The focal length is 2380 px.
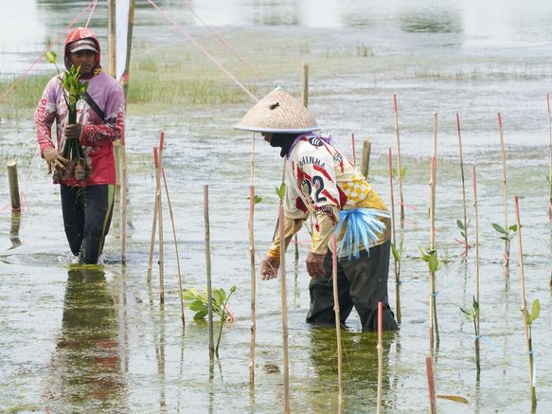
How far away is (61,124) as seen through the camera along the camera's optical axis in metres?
15.4

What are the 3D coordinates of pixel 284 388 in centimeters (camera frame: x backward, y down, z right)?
(-1034, 79, 4)

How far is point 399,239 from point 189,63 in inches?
1196

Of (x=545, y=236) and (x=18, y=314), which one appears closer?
(x=18, y=314)

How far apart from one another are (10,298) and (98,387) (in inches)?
141

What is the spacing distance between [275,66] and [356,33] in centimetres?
1789

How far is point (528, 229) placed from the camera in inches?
722

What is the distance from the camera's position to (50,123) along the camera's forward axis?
15.4 metres

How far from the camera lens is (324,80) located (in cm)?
4080

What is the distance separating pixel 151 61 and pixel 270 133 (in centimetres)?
3539

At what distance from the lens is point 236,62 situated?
157 feet

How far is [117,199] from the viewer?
20362 millimetres

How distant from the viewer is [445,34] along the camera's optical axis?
6219cm

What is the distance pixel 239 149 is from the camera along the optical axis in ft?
87.4

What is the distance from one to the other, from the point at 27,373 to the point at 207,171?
1244 cm

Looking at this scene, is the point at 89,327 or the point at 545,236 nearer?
the point at 89,327

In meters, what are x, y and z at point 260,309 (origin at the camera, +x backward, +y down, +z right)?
(-14.17, 0.61, -0.09)

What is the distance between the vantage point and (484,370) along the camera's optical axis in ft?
38.3

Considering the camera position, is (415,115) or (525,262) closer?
(525,262)

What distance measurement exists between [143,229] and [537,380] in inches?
314

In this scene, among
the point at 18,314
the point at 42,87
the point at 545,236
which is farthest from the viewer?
the point at 42,87

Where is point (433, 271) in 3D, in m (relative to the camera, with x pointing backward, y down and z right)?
(-11.59, 0.31, 0.76)

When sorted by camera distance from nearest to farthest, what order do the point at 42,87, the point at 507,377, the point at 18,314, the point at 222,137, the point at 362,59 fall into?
the point at 507,377
the point at 18,314
the point at 222,137
the point at 42,87
the point at 362,59
